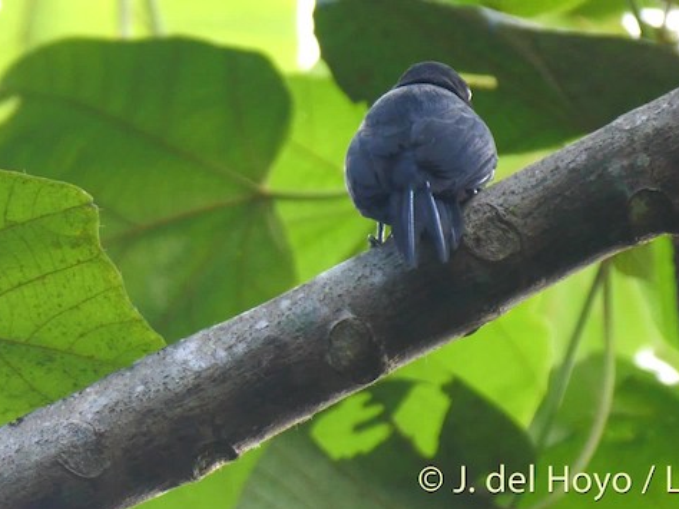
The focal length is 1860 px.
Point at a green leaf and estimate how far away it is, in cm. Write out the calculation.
Location: (161, 165)
Endpoints: (55, 45), (275, 291)
Span in the image = √((275 − 55)² + (291 − 45)²) = 330 px
True span ≈ 22.7 cm
Distance = focal length × true span ÷ span in the image = 1860 × 22.7 ÷ 330 = 127.9 cm
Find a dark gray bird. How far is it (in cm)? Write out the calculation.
Location: (420, 159)
Endpoints: (404, 258), (437, 63)
Span in the image = √((437 − 404)² + (258 − 63)²) = 198 px
True span ≈ 11.5 cm
Distance = focal length × true span ÷ span in the image = 1860 × 11.5 ÷ 198 = 108.0 cm
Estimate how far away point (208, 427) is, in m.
0.96
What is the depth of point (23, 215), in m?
1.01
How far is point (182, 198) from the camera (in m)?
1.28
